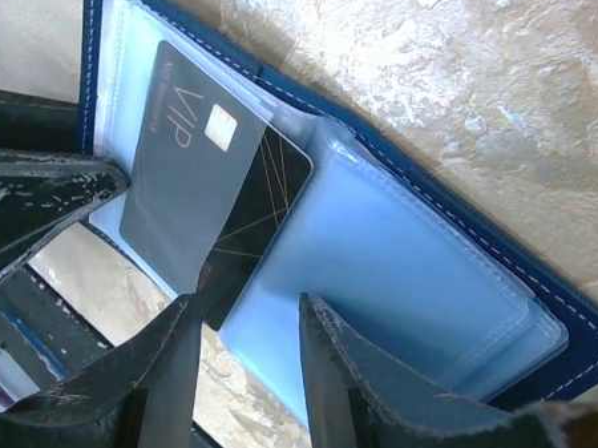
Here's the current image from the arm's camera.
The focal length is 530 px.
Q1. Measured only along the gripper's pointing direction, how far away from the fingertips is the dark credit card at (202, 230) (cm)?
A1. 2.4 cm

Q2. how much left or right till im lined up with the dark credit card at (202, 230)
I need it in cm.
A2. left by 1.4 cm

